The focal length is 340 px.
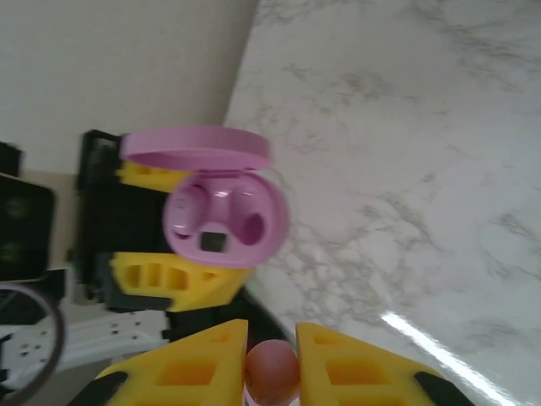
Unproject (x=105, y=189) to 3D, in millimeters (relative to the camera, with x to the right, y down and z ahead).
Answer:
(-87, -7, 178)

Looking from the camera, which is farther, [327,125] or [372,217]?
[327,125]

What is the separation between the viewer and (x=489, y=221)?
316 mm

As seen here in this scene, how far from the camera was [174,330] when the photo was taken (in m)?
0.482

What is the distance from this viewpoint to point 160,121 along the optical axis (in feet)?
2.297

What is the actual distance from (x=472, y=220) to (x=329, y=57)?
1.020 ft

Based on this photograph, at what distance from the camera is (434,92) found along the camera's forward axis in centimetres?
37.2

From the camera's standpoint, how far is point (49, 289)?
18.5 cm

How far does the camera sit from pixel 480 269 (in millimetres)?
317

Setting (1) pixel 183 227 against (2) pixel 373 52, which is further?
(2) pixel 373 52

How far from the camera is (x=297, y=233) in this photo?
0.511 m

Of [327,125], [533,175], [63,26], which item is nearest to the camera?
[533,175]

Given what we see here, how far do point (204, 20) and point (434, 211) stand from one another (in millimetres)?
586

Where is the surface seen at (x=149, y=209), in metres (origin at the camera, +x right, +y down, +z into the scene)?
(-0.068, 0.003, 0.192)

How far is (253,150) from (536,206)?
29.5 centimetres

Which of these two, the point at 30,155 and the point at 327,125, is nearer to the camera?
the point at 327,125

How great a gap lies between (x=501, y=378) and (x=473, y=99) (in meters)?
0.263

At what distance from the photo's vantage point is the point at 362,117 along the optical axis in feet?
1.451

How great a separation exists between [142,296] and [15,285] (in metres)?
0.052

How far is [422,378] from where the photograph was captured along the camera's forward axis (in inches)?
2.43

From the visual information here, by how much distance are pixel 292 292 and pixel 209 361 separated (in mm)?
450

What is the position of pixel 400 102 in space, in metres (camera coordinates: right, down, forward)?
(0.155, -0.120, 0.403)

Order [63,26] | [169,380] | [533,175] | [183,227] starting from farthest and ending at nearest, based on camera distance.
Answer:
[63,26] > [533,175] > [183,227] > [169,380]
